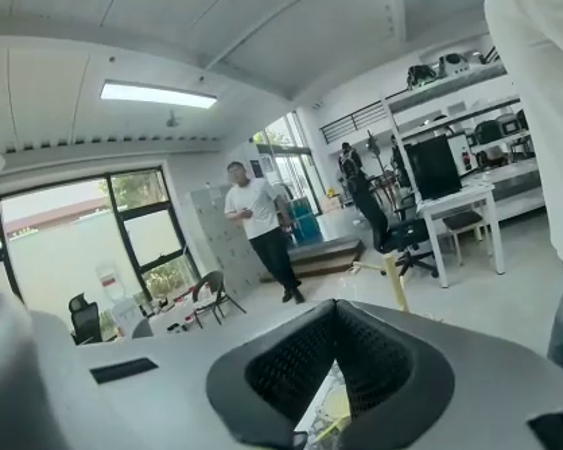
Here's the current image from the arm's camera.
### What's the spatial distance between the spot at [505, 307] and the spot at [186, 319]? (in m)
3.390 metres or so.

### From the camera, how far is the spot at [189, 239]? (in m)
Approximately 3.380 metres.

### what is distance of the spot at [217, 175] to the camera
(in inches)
154.9 inches.

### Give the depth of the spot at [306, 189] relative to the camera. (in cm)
The spot at [306, 189] sits about 620.4 centimetres away.

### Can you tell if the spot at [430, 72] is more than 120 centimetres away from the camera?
yes

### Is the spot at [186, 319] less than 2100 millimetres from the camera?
no

